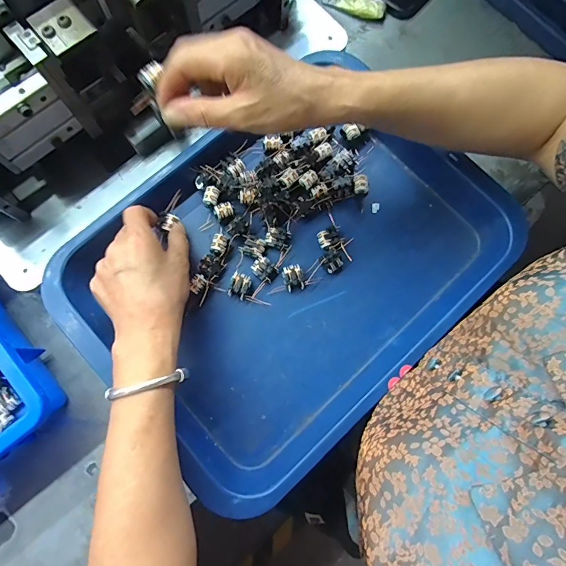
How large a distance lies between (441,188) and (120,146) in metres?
0.332

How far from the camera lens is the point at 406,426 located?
0.247m

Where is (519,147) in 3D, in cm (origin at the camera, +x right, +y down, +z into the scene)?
(19.2, -11.0, 30.8)

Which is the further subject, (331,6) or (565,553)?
(331,6)

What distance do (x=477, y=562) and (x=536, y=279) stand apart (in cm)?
16.3

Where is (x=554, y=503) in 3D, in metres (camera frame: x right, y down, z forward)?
(0.120, 0.098, 0.168)

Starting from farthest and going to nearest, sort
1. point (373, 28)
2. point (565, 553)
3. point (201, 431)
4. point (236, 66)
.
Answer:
1. point (373, 28)
2. point (201, 431)
3. point (236, 66)
4. point (565, 553)

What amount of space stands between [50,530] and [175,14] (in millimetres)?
502

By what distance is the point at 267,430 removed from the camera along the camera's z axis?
1.152ft

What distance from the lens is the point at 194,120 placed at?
27.1cm

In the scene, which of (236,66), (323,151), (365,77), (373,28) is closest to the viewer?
(236,66)

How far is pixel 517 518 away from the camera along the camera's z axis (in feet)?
0.574

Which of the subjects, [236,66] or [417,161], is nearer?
[236,66]

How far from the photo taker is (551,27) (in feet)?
1.466

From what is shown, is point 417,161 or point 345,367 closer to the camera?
point 345,367

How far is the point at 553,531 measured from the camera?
6.42 inches

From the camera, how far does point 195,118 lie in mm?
270

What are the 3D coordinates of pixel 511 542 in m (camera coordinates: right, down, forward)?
(0.103, 0.117, 0.170)

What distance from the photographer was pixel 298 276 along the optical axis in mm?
368

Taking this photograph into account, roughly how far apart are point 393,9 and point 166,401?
529 mm

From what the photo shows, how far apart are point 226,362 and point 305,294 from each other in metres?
0.101

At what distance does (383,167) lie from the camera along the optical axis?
407 millimetres

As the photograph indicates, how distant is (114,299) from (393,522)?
0.246 metres
